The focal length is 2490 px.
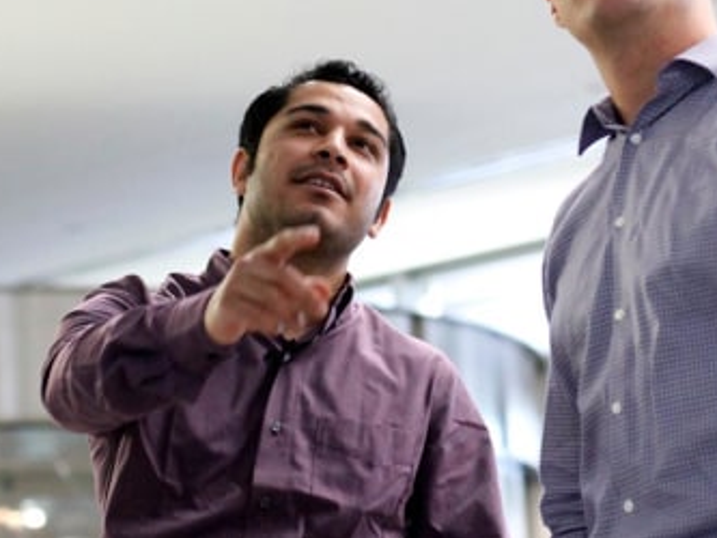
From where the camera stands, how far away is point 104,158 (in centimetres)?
1056

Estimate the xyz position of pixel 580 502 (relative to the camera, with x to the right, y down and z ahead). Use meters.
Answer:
(0.25, 0.26, 2.79)

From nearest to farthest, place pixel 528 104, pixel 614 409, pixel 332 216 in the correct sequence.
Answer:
pixel 614 409
pixel 332 216
pixel 528 104

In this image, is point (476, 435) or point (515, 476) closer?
point (476, 435)

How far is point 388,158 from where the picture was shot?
3.49 metres

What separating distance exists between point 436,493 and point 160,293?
0.48 m

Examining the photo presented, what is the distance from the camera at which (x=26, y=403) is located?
10.3 meters

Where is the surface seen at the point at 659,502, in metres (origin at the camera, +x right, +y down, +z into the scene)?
(0.30, 0.23, 2.46)

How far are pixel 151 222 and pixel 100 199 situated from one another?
1.99ft

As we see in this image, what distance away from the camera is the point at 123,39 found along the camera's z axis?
877cm

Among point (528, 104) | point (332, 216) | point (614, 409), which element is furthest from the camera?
point (528, 104)

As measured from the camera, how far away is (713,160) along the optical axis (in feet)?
8.42

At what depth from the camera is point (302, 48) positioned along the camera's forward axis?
9025 mm

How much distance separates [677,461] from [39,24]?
250 inches

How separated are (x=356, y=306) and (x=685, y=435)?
1.19 metres

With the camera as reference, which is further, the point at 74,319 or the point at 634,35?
the point at 74,319

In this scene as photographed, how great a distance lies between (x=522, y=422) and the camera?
1160 centimetres

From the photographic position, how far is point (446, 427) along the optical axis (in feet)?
11.7

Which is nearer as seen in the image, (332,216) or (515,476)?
(332,216)

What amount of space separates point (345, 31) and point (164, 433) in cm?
555

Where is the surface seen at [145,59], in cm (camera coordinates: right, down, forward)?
(-77, -76, 902)

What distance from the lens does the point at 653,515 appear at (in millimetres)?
2466

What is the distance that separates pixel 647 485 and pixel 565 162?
338 inches
